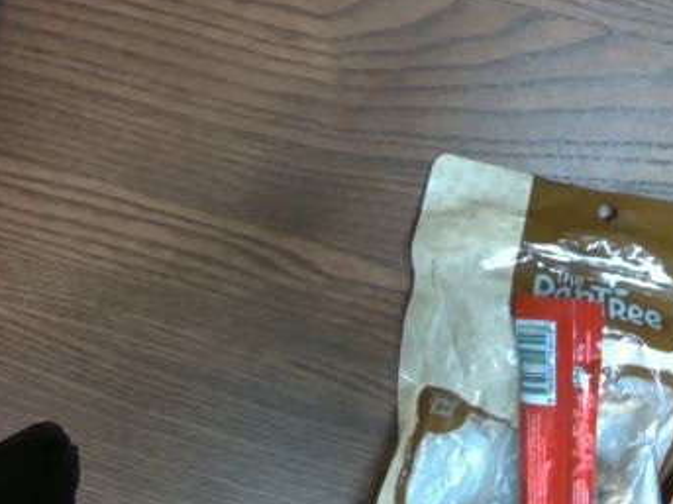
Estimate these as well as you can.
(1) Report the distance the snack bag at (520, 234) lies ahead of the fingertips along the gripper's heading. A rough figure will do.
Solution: 0.17 metres
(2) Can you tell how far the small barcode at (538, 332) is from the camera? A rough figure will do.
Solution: 0.25 metres
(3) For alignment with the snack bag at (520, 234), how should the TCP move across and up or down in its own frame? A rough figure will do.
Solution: 0.05 metres right; 0.04 metres down
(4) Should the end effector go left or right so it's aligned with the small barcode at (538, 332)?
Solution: right
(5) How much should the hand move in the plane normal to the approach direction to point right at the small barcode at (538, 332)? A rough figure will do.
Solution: 0.05 metres right; 0.07 metres down
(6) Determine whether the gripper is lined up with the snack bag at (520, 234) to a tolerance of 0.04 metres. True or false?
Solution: false
